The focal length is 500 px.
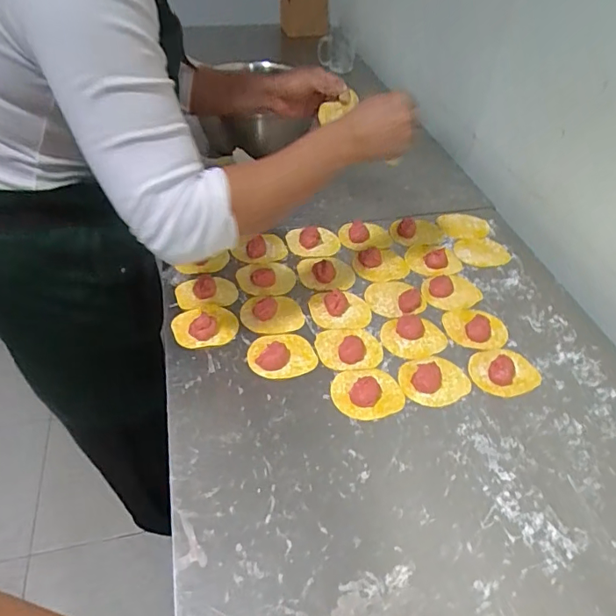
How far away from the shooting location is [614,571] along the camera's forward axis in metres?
0.478

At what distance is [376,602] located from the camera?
0.454 meters

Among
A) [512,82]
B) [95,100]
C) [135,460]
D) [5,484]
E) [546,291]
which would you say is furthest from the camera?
[5,484]

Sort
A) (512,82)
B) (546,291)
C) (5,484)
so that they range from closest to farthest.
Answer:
(546,291) < (512,82) < (5,484)

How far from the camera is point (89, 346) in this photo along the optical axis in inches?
28.81

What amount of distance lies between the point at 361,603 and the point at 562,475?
26.5 cm

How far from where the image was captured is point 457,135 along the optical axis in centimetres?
103.3

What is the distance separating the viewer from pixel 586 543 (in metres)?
0.496

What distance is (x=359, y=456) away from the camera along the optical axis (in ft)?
1.827

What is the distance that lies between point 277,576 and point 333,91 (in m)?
0.627

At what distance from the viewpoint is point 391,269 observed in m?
0.779

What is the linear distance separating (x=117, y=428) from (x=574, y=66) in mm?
997

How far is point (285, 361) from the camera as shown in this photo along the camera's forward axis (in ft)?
2.116

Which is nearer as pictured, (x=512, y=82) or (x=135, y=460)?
(x=512, y=82)

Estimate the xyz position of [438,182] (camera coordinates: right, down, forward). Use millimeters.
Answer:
(258, -248, 985)

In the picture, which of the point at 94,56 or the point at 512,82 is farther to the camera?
the point at 512,82

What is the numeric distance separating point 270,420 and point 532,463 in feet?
0.983

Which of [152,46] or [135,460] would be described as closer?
[152,46]

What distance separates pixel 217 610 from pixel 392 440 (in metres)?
0.249

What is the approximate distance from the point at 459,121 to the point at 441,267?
1.314ft

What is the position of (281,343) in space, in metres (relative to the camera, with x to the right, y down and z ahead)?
(-0.035, 0.047, 0.651)

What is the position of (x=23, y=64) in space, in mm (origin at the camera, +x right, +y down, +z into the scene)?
(-288, -246, 503)

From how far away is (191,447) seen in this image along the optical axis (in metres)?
0.560
